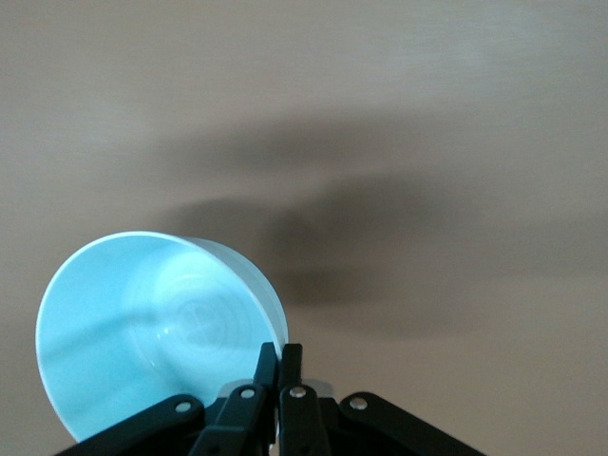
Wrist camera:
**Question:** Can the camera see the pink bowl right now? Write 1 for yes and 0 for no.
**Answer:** 0

**Question:** Can you see the blue bowl? Write 1 for yes and 0 for no.
**Answer:** 1

**Question:** Which one is more distant from the lens: the surface at column 301, row 104 or the surface at column 18, row 342?
**Answer:** The surface at column 18, row 342

